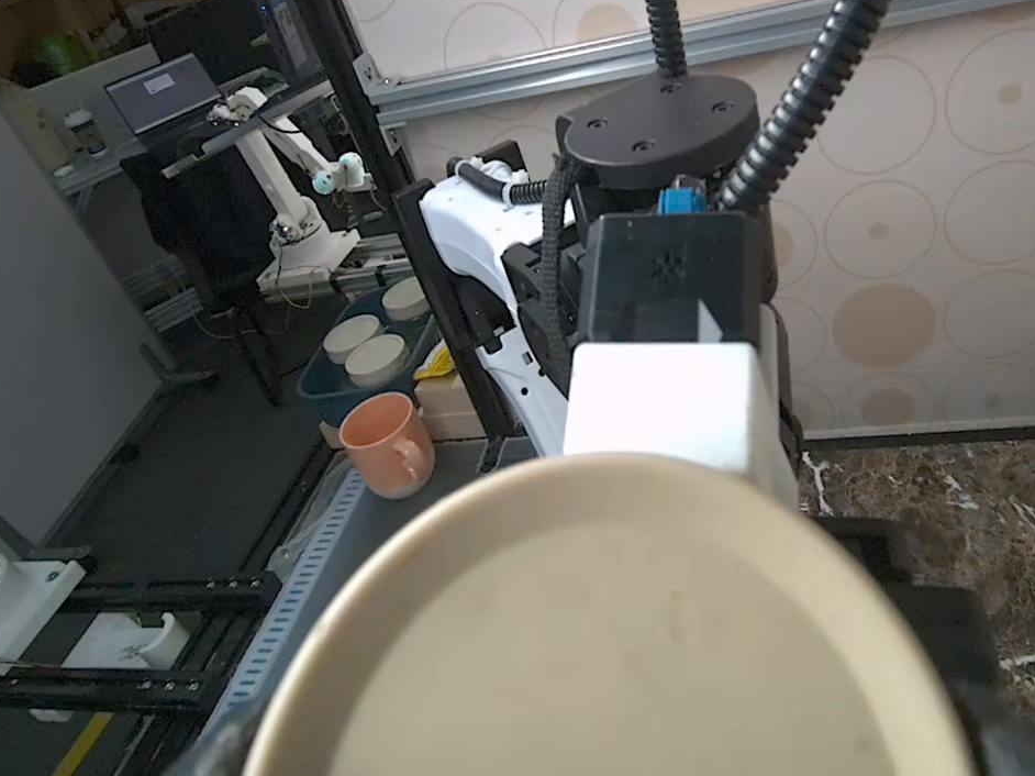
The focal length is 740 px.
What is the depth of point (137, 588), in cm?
86.1
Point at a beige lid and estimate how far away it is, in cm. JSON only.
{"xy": [612, 746], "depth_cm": 7.5}
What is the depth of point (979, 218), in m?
0.705
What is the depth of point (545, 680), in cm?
7.8
